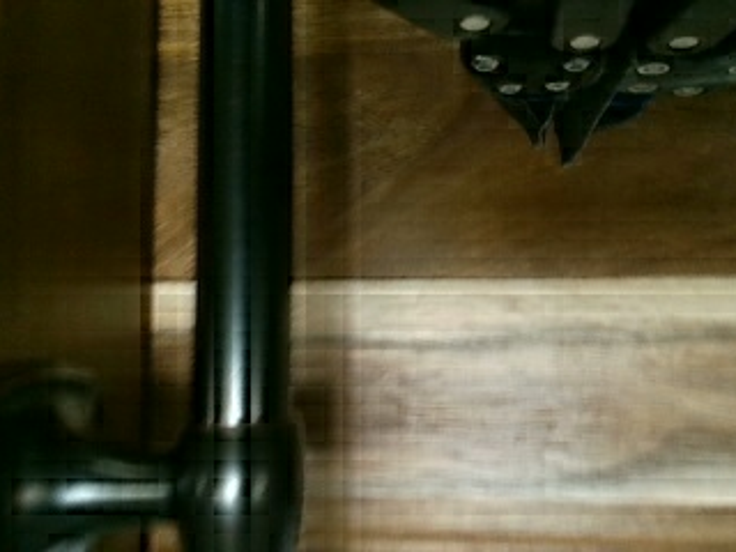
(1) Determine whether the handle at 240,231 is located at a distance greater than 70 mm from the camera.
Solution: Yes.
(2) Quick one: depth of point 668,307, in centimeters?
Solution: Approximately 20.8 cm.
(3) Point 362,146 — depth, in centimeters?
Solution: 22.9 cm.
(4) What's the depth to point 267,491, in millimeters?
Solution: Approximately 152 mm.
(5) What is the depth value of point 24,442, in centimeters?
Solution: I'd say 15.5 cm.
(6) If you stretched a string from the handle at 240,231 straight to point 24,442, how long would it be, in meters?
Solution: Looks like 0.063 m.
